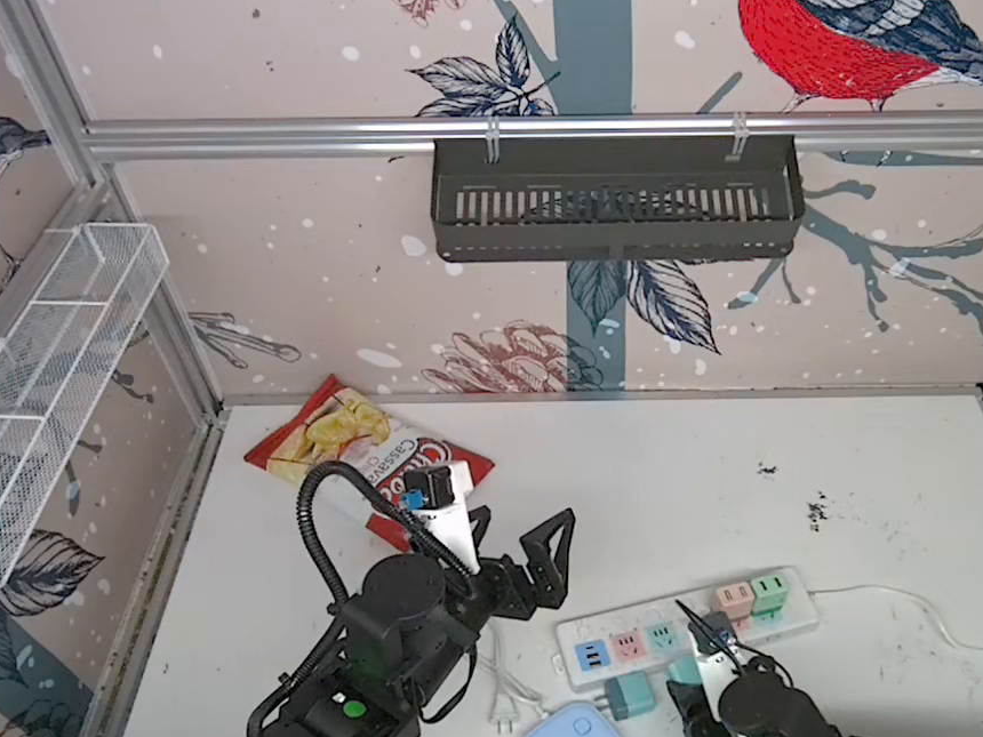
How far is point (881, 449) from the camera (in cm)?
117.7
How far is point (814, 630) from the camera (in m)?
0.980
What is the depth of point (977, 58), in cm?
91.0
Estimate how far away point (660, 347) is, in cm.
122.4
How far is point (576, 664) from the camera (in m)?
0.929
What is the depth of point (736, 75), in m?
0.932
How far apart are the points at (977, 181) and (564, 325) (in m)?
0.554
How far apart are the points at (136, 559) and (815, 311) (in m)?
0.996
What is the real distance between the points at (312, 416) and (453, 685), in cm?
61.5
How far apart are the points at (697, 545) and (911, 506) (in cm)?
29.3
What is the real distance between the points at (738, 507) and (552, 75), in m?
0.587
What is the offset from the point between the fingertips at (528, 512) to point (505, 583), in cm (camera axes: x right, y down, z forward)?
-1.5, 5.2, -9.4
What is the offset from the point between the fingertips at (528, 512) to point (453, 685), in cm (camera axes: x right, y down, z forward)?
-5.6, 13.1, -10.5
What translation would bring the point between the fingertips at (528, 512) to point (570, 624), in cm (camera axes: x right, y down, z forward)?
4.1, 14.1, 20.1
